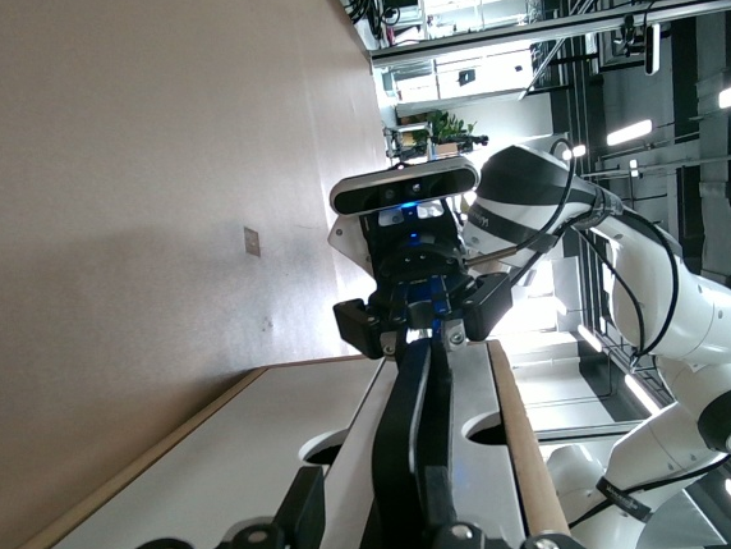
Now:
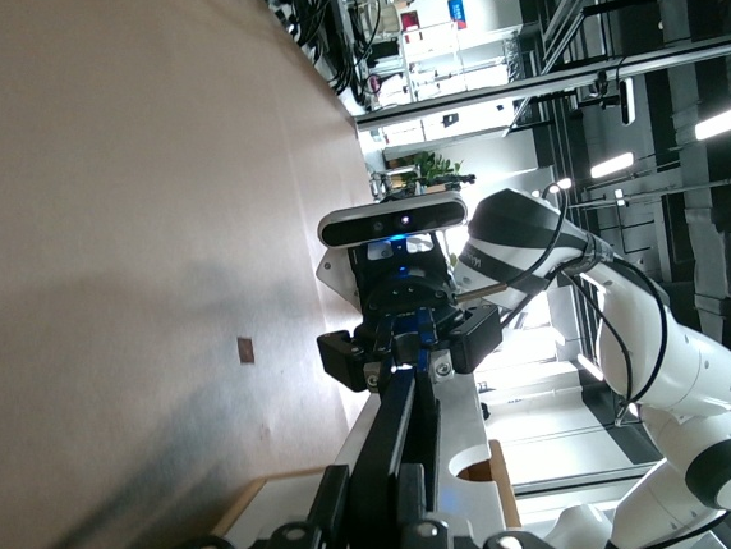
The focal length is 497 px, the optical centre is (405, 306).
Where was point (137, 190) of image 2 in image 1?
[148, 47]
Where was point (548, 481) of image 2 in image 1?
[541, 432]
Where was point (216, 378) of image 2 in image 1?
[222, 258]
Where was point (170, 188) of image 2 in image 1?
[182, 58]
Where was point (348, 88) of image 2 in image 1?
[364, 19]
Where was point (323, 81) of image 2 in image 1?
[340, 7]
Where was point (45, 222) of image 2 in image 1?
[53, 45]
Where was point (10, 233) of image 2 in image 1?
[17, 43]
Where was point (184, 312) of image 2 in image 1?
[192, 185]
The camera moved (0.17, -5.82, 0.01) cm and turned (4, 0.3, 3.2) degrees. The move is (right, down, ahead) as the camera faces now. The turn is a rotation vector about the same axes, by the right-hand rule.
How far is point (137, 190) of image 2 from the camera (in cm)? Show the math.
Same point in image 1: (148, 47)
Lens distortion: small
Corrected for the turn = (148, 47) rotated by (-4, -0.3, -3.2) degrees = (140, 103)
Parallax in y = 103 − 190 = -87 px
Pixels from centre = 103 − 306 = -203 px
Depth = (focal length × move down − pixels from centre × move ahead) / parallax = (497 × (-5.82) − (-203) × 0.01) / (-87) = (-2892.54 − (-2.03)) / (-87) = -2890.51 / (-87) = 33.2 cm
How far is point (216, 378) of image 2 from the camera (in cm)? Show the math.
Same point in image 1: (222, 258)
Lens distortion: small
Corrected for the turn = (222, 258) rotated by (-4, -0.3, -3.2) degrees = (218, 303)
Parallax in y = 303 − 378 = -75 px
Pixels from centre = 303 − 306 = -3 px
Depth = (focal length × move down − pixels from centre × move ahead) / parallax = (497 × (-5.82) − (-3) × 0.01) / (-75) = (-2892.54 − (-0.03)) / (-75) = -2892.51 / (-75) = 38.6 cm
